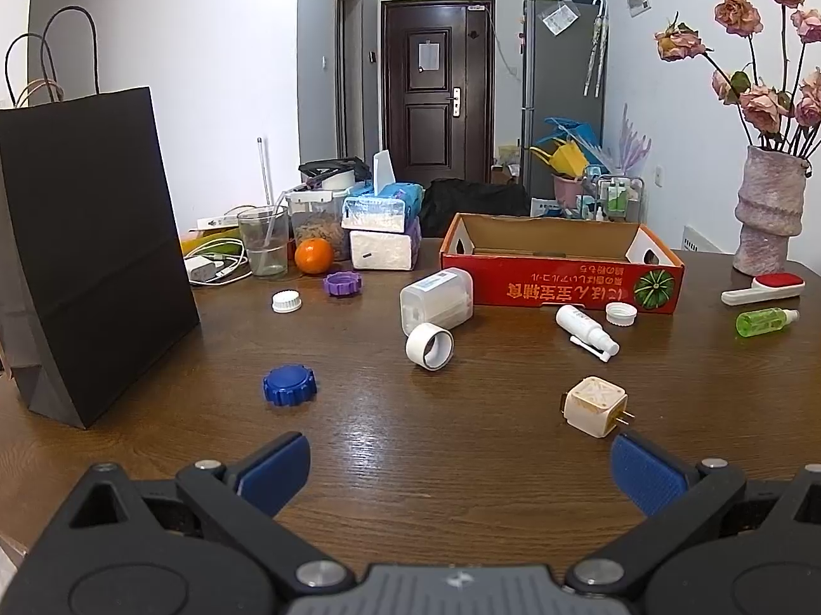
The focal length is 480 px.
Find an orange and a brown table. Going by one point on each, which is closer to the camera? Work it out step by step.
Orange: pixel (314, 256), depth ≈ 73.7 cm
Brown table: pixel (465, 467), depth ≈ 37.4 cm
Depths: 37.4 < 73.7
Closer: brown table
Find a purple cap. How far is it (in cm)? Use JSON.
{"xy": [342, 284], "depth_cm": 66.5}
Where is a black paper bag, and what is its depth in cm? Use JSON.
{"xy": [84, 264], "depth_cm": 37.8}
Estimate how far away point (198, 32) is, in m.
2.42
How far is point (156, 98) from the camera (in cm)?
261.7
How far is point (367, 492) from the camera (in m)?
0.34
